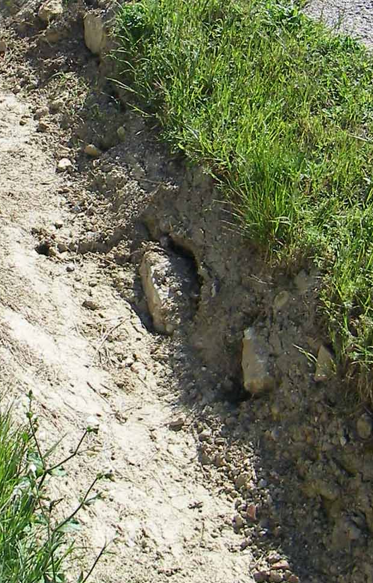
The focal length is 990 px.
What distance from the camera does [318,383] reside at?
3.81m

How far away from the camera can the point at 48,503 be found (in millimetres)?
3494

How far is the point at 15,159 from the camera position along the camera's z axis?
17.9 ft

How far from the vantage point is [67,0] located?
19.9 ft

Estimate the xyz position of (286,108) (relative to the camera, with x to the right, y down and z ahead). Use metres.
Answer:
(0.46, -0.84, 4.65)

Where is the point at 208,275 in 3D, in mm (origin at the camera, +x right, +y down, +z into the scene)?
(97, -71, 4417)

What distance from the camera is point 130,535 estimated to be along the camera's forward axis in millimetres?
3652

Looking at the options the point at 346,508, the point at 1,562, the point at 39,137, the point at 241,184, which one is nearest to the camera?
the point at 1,562

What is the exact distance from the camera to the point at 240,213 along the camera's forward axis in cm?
433

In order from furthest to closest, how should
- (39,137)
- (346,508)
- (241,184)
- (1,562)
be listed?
(39,137) → (241,184) → (346,508) → (1,562)

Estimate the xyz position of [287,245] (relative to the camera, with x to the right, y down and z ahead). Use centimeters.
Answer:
(41, -18, 404)

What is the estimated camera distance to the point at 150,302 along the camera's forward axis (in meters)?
4.58

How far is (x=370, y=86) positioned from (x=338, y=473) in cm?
202

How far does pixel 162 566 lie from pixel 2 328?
1285mm

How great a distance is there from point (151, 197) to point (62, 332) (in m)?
0.84

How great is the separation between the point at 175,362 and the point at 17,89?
242 cm

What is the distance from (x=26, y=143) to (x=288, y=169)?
191 centimetres

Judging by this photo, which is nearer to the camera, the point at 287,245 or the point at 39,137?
the point at 287,245

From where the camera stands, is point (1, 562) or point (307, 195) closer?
point (1, 562)

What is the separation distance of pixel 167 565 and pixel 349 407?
89 centimetres

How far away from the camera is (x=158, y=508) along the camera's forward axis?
3.80 meters

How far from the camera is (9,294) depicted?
4497mm

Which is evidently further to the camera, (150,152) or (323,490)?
(150,152)
